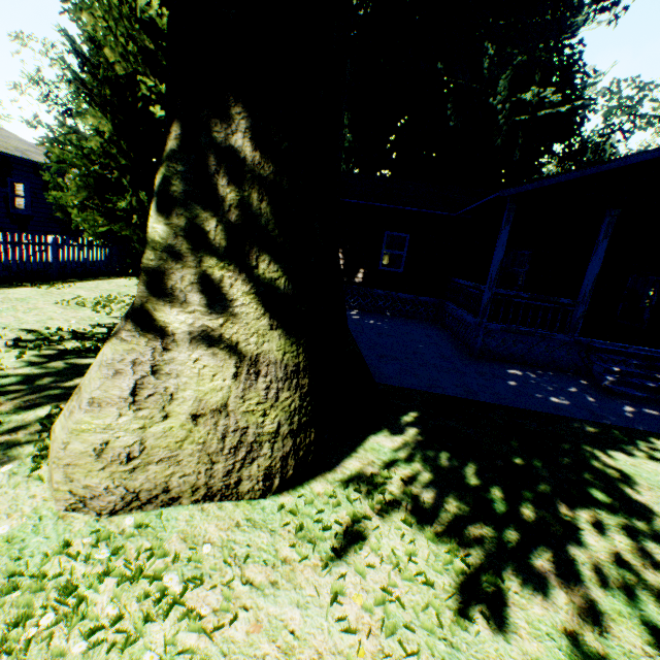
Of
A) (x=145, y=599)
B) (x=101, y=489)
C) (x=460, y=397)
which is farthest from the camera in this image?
(x=460, y=397)

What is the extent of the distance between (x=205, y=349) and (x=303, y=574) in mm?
1983

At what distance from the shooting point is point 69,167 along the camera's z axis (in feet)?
40.0

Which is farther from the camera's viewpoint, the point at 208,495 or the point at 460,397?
the point at 460,397

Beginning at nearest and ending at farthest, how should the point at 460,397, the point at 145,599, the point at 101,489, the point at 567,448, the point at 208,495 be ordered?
1. the point at 145,599
2. the point at 101,489
3. the point at 208,495
4. the point at 567,448
5. the point at 460,397

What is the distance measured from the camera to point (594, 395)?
7.88m

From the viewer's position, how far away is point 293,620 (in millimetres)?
2229

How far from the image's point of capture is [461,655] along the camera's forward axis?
7.12 ft

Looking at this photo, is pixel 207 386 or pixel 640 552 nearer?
pixel 207 386

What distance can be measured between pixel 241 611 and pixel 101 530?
1346 mm

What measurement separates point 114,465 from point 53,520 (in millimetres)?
648

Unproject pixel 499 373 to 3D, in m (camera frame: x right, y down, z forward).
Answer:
(4.36, 1.13, 8.48)

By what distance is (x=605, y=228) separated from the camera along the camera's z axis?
8.57 meters

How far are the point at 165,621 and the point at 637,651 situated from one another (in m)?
3.29

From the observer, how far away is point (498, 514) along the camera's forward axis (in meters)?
3.50

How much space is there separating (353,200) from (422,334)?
575 cm

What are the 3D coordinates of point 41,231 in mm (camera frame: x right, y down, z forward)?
(-15353, -5246, 17578)

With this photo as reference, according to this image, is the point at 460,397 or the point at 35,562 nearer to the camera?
the point at 35,562

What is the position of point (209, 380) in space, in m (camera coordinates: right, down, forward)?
(-1.07, 0.45, 2.94)

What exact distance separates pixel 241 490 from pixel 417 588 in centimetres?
169

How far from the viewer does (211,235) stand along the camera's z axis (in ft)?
9.36

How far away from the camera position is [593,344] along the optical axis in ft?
29.5

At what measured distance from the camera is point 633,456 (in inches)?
204
